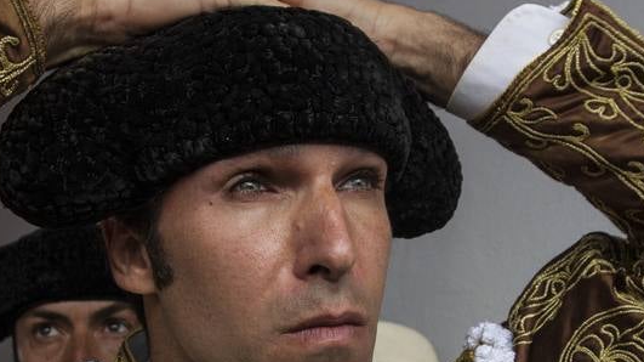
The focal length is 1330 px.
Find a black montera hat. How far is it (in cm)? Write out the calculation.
Pixel: (220, 116)
Edge pixels: (0, 133), (426, 106)
Size in pixels = sqrt((426 - 0)**2 + (133 - 106)**2) = 427 px
True size ~ 21.4 cm
Distance from the camera = focal length * true size / size in pixels = 1330 * 21.4 / 427 = 66.7 cm
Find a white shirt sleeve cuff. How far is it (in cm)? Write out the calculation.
Pixel: (505, 57)
Edge pixels: (452, 112), (552, 7)
Size in pixels = sqrt((552 - 452)**2 + (112 - 7)**2) = 145 px
True size ~ 7.9 cm
Distance from the camera = focal length * true size / size in pixels = 1330 * 7.9 / 145 = 72.5 cm
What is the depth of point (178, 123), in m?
0.65
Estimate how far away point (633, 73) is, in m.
0.74
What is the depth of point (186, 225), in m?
0.67
